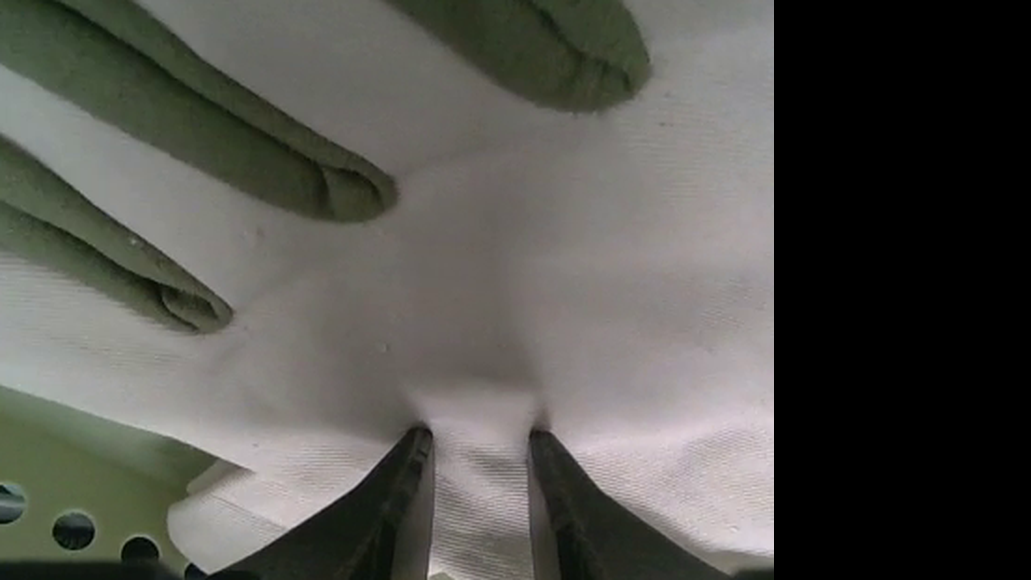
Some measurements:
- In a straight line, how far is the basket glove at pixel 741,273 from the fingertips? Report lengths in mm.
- 68 millimetres
